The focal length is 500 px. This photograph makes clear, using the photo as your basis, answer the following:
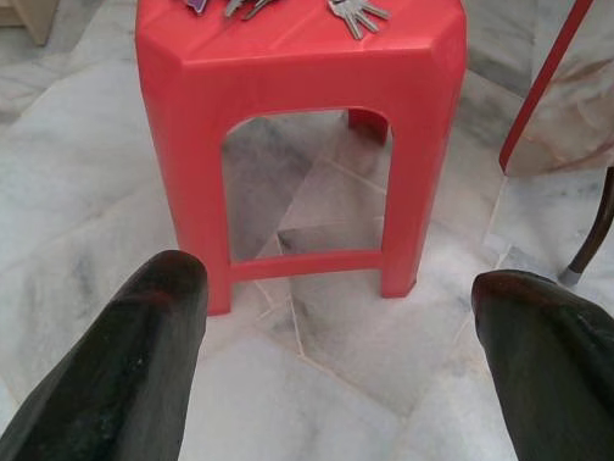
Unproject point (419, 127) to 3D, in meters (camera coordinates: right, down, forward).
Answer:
(0.098, -0.089, 0.438)

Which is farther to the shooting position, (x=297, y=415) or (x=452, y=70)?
(x=297, y=415)

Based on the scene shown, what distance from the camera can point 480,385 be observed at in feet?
2.213

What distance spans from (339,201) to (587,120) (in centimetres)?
40.7

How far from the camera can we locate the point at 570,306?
0.075 metres

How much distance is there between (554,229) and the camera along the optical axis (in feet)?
2.624

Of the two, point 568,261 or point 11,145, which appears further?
point 11,145

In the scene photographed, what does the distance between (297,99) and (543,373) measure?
34.5cm

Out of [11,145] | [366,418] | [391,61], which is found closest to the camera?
[391,61]

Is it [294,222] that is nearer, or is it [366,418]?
[366,418]

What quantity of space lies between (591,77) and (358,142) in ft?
1.544

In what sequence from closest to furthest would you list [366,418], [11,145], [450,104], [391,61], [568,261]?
[391,61] → [450,104] → [366,418] → [568,261] → [11,145]

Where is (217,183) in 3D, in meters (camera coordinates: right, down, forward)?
(-0.087, -0.045, 0.483)

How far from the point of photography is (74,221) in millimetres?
804

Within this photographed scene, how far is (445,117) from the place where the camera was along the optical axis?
44.0cm

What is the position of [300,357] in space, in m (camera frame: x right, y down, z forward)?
(-0.010, 0.181, 0.695)

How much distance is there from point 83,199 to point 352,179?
449mm

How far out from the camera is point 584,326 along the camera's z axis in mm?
70

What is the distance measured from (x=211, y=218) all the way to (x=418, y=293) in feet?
1.183

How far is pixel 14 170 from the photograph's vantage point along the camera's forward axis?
2.794 ft

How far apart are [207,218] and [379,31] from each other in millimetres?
257

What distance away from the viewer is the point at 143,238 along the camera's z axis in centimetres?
78.8

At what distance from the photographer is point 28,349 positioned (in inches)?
27.43
